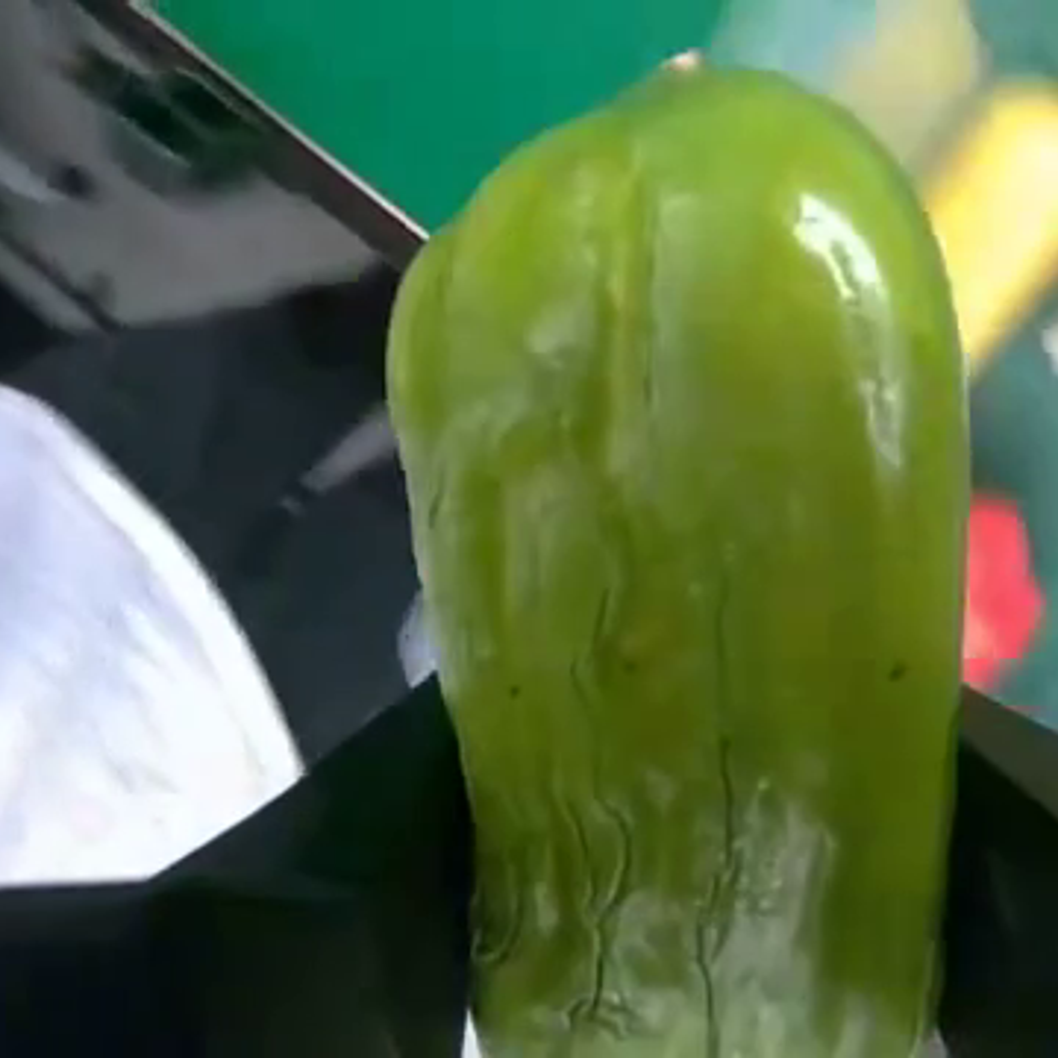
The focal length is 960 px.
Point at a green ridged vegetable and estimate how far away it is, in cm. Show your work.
Pixel: (686, 530)
Edge pixels: (418, 562), (962, 562)
Apparent size = 962 - 418 = 544 px
Real size ≈ 4.4 cm
Distance from the camera = focal length × real size / apparent size = 960 × 4.4 / 544 = 7.8 cm
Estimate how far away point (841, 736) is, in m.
0.074
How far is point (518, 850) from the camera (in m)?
0.077
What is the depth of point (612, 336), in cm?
6.9
